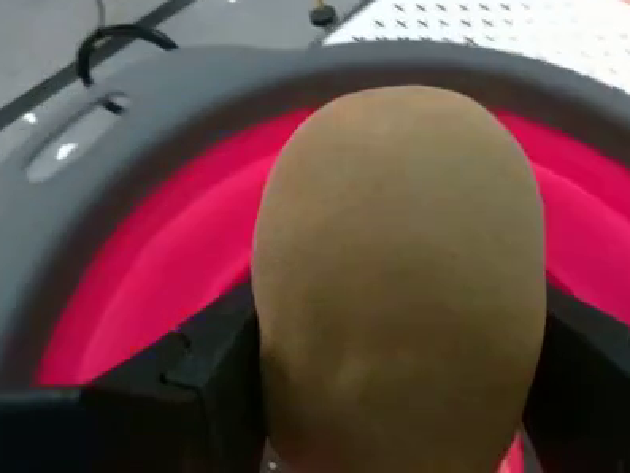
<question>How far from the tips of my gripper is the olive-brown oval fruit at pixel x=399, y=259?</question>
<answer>3.9 centimeters</answer>
